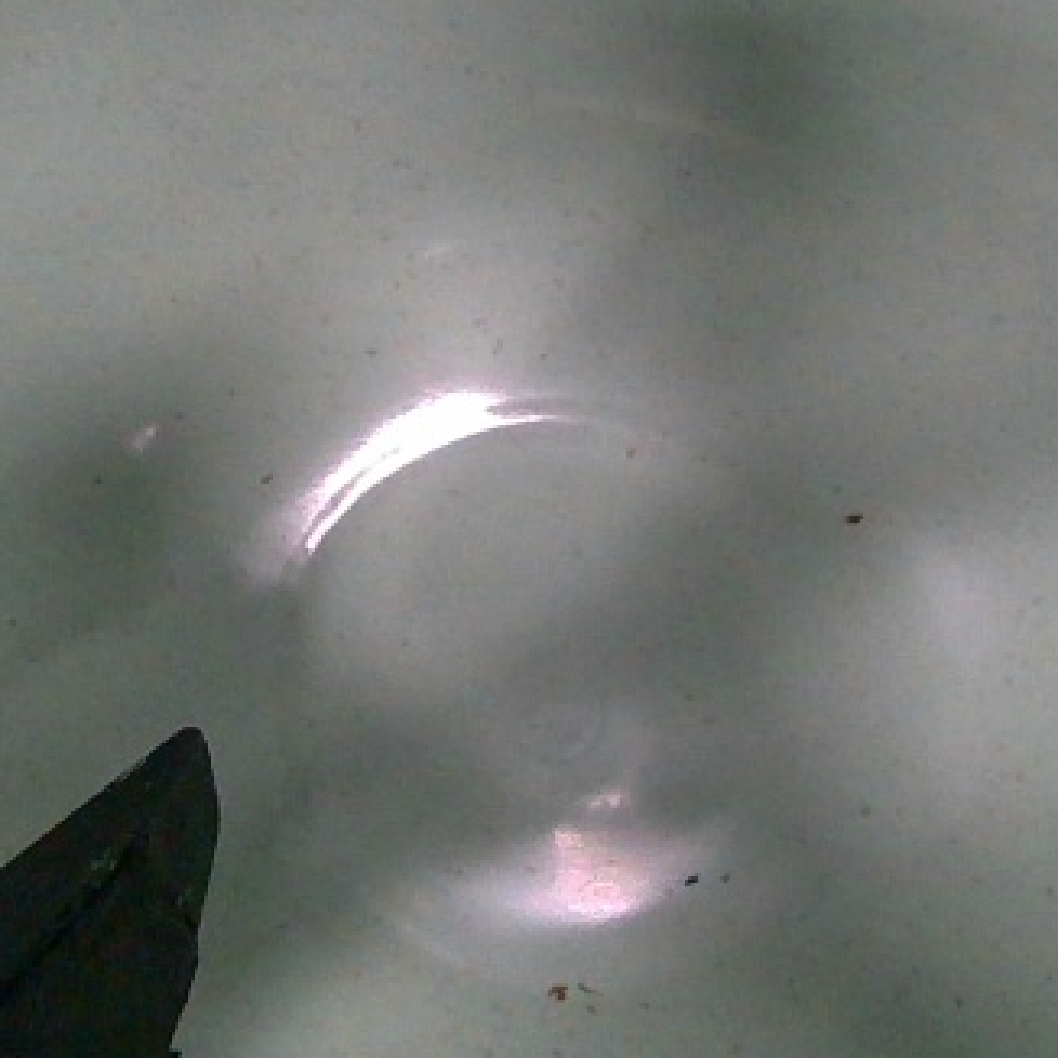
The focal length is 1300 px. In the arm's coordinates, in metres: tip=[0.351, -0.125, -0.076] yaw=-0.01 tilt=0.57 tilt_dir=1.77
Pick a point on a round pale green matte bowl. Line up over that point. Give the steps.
Round pale green matte bowl: at (871, 494)
Spot straight below the gripper: (724, 720)
Error right in the image: about 0.013 m
Error up in the image: about 0.021 m
Image right, in the arm's axes = (cos(yaw), sin(yaw)) = (cos(-0.01), sin(-0.01)) = (1.000, -0.010)
Image up, in the arm's axes = (-sin(yaw), cos(yaw)) = (0.010, 1.000)
Move = error right * image right + error up * image up = 0.013 * (1.000, -0.010) + 0.021 * (0.010, 1.000) = (0.013, 0.021) m
New position = tip + move = (0.351, -0.125) + (0.013, 0.021) = (0.364, -0.104) m
Length of the move = sqrt(0.013^2 + 0.021^2) = 0.025 m
Lined up already (within 0.02 m)? 0.025 >= 0.02, so no
